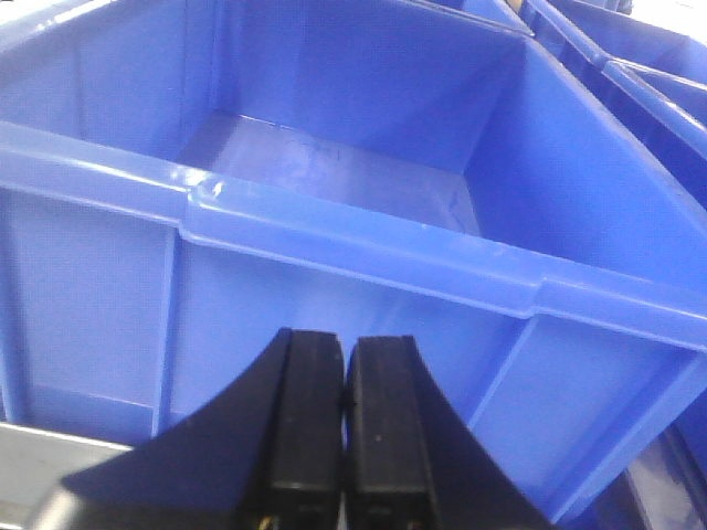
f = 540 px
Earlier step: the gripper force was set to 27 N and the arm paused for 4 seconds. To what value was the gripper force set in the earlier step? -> 27 N
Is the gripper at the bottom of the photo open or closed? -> The gripper appears to be closed, or very nearly so.
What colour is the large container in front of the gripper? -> The large container is blue.
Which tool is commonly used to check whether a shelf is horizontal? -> A spirit level
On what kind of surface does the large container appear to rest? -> A grey, metallic-looking surface
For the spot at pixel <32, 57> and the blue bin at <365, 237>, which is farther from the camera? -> That would be the spot at pixel <32, 57>.
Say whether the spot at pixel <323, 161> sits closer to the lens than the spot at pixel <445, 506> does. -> no
